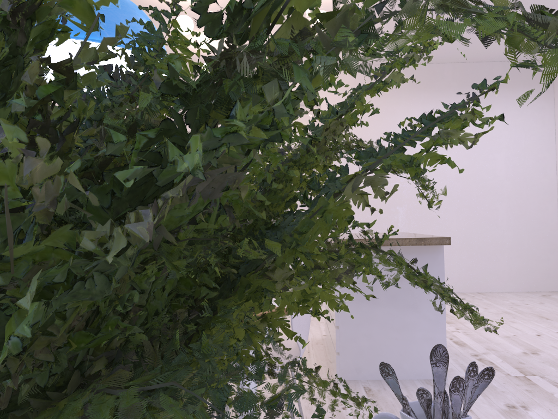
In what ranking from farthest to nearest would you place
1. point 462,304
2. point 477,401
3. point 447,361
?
point 477,401, point 447,361, point 462,304

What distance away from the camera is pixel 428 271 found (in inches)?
113

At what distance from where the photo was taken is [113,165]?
22cm

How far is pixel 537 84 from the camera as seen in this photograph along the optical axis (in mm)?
6142

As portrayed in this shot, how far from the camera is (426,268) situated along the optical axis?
0.75 feet

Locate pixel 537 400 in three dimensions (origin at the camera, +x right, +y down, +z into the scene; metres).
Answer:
(1.34, 0.99, 2.50)

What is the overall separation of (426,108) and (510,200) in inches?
62.2

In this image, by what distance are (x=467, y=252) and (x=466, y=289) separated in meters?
0.47

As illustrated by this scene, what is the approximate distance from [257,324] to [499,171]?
655 cm

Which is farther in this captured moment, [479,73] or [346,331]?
[479,73]

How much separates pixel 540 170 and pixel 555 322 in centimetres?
250

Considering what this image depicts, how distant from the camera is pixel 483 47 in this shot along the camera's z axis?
566 centimetres

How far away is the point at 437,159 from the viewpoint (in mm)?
192

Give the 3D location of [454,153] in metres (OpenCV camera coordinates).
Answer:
(2.23, -0.71, 6.16)

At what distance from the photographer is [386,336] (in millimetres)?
2871

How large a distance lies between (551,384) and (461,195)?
3.68 meters

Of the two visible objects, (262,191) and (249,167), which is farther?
(262,191)

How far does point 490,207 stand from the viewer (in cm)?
613

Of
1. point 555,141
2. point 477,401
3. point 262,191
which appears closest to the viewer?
point 262,191

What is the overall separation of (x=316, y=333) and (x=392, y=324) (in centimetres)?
132

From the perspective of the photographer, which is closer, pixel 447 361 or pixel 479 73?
pixel 447 361

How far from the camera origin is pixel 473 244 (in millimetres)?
6118

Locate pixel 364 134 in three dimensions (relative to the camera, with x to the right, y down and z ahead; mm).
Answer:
(1094, -961, 6198)
